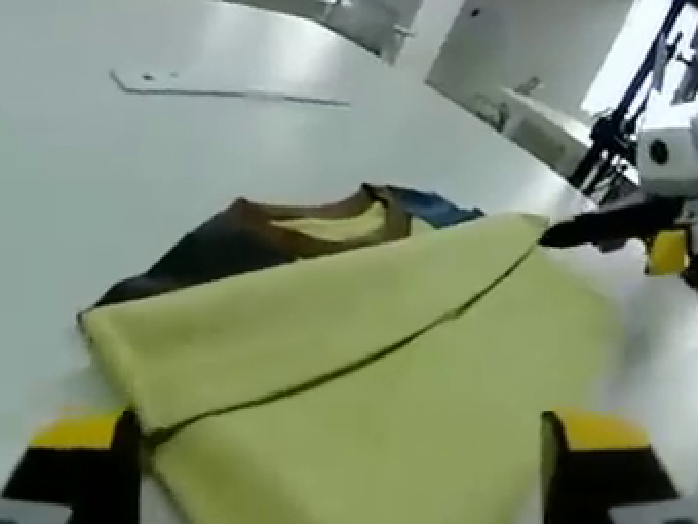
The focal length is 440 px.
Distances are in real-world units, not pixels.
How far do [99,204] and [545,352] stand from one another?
28.2 centimetres

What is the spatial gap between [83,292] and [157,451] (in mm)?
79

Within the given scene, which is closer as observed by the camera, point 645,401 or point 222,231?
point 222,231

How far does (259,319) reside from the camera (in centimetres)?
17.9

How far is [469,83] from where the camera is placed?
15.547ft

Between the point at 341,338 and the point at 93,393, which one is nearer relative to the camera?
the point at 93,393

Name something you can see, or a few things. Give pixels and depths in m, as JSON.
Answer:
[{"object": "thin strip", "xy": [228, 87], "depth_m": 0.408}, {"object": "garment", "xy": [341, 412], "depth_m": 0.167}]

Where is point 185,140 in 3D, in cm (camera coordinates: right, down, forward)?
(-12.0, -8.8, 29.3)

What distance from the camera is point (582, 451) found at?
0.083 meters

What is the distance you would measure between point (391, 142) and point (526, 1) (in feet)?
16.446

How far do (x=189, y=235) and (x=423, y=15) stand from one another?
177.85 inches

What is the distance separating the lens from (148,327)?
0.149 m

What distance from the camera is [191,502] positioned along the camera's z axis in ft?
0.375

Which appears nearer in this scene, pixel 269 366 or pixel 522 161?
pixel 269 366

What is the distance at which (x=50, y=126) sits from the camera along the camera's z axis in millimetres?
235

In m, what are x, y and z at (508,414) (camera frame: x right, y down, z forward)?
(0.082, 0.079, 0.204)

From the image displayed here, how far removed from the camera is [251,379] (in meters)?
0.158

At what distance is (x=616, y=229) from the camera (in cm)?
34.7
